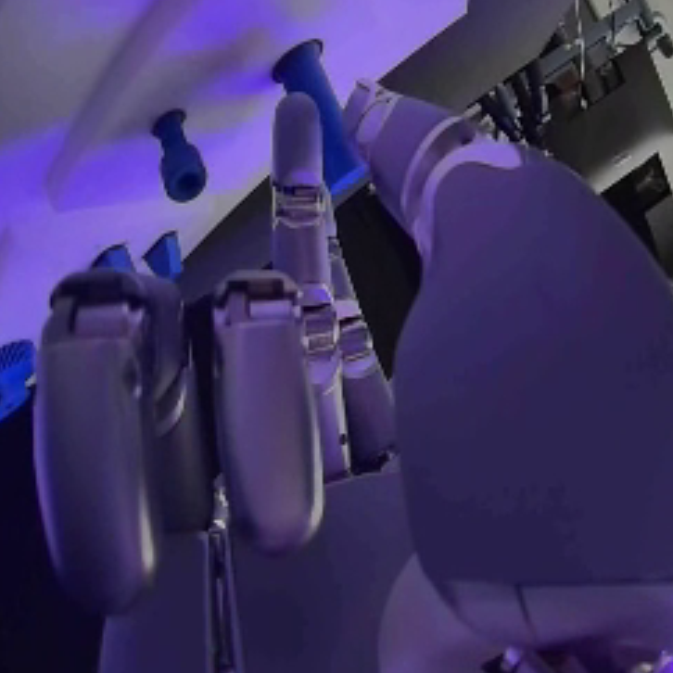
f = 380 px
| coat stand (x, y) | Not in the image |
| the blue peg at <312, 84> z-depth | 0.12 m |
| range to the point at <577, 162> | 1.11 m |
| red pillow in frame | N |
